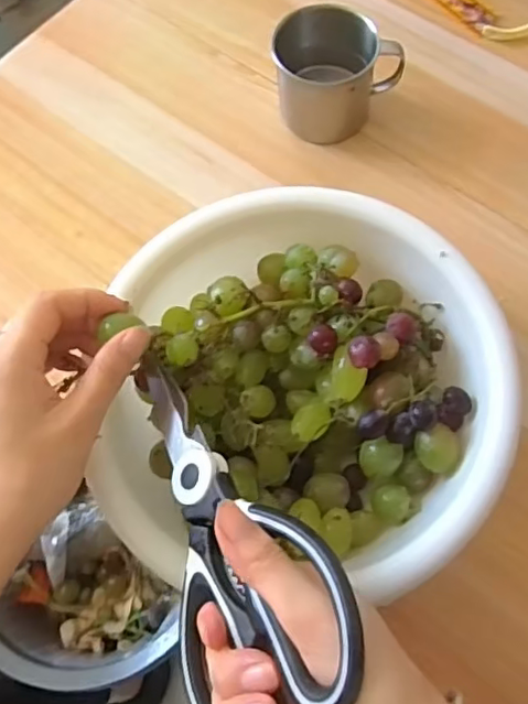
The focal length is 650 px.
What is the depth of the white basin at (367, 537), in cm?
37.3
